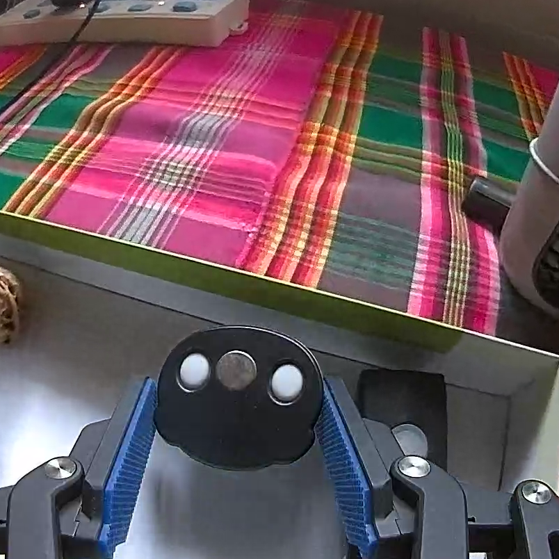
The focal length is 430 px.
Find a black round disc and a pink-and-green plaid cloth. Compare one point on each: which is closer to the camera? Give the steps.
Black round disc: at (232, 421), depth ≈ 10.8 cm
Pink-and-green plaid cloth: at (317, 149), depth ≈ 20.5 cm
Compare the depths: 10.8 < 20.5
Closer: black round disc
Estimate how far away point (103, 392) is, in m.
0.140
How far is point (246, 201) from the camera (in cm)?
18.6
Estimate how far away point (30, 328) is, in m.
0.155
